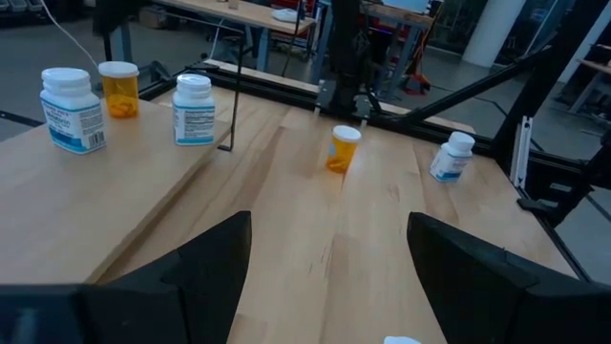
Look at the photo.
Check the length of the orange. Reply in plain English.
=> The estimate for the length of the orange is 3 inches.
How far into the scene is the orange, counting from the camera? Reply in plain English.
=> From the lens, the orange is about 16 inches away.
How far is the whites from where the picture was taken? Reply in plain English.
=> Along the camera's viewing axis, the whites is 12 inches out.
